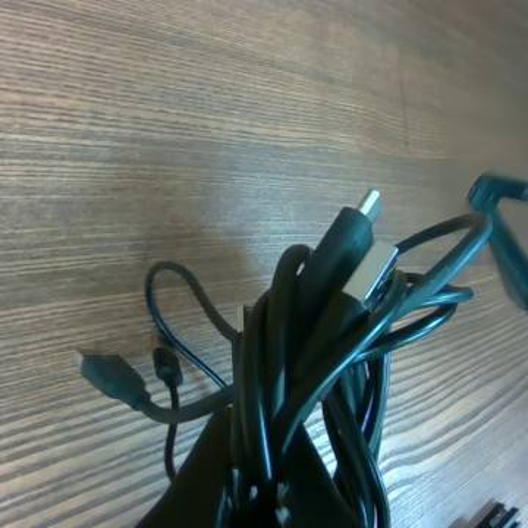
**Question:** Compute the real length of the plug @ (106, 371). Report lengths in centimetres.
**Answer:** 3.6

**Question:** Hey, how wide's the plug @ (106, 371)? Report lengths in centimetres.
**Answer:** 1.7

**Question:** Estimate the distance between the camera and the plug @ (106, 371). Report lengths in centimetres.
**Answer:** 22.1

